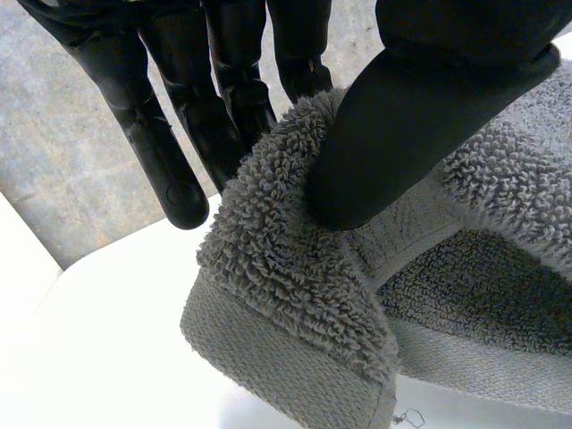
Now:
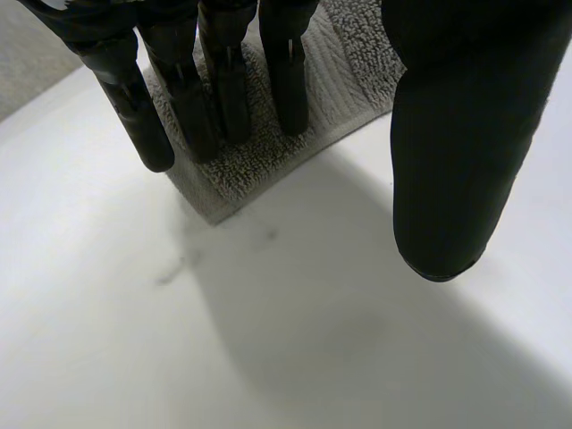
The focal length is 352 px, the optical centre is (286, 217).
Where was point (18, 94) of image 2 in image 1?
[129, 224]
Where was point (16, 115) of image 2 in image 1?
[121, 243]
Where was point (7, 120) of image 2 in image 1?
[113, 245]
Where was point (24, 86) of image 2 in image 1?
[136, 219]
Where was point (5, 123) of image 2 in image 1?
[111, 249]
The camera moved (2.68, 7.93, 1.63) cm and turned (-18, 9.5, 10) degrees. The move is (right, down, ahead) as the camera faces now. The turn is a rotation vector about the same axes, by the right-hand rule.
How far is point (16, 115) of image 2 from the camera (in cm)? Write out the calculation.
In image 1: (121, 243)
Lens distortion: small
Without the rotation = (121, 243) rotated by (18, -9.5, -10) degrees = (38, 166)
Shift in y = 166 - 115 = 51 px
Pixels from centre = 166 - 217 = -51 px
Depth = (focal length * move down - pixels from centre * move ahead) / shift = (352 * 7.93 - (-51) * 1.63) / 51 = (2791.36 - (-83.13)) / 51 = 2874.49 / 51 = 56.4 cm
